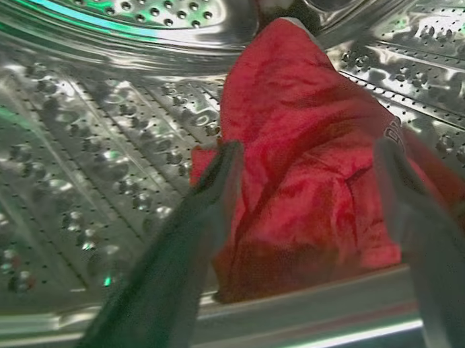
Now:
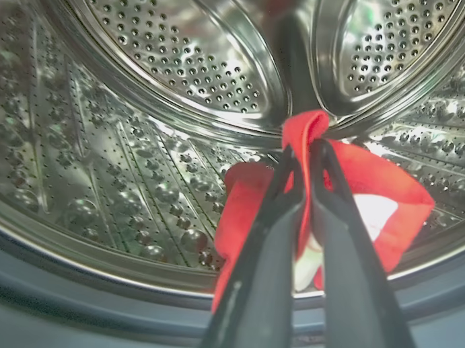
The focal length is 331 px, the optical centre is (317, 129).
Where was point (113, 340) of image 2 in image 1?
out of view
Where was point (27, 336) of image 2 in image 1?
out of view
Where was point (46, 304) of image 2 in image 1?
out of view
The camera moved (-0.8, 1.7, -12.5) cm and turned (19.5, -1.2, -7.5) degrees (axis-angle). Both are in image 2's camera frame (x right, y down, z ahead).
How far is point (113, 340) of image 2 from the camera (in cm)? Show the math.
Match in image 1: out of view, so can't triangulate
Depth by eye ≈ 17.5 cm
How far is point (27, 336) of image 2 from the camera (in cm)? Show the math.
Match in image 1: out of view, so can't triangulate
Depth by eye ≈ 14.7 cm
